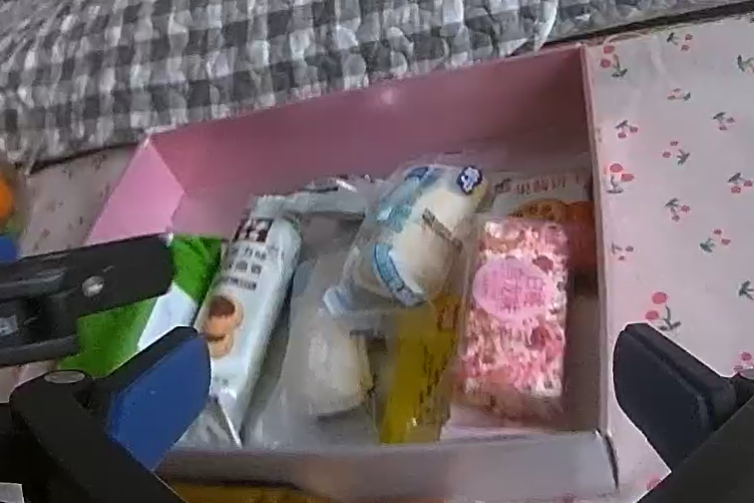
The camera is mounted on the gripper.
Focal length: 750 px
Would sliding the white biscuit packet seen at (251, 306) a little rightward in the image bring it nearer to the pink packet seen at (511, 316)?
Yes.
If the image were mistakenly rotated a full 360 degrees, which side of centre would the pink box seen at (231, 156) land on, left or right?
Left.
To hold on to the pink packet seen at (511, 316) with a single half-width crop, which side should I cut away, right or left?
Left.
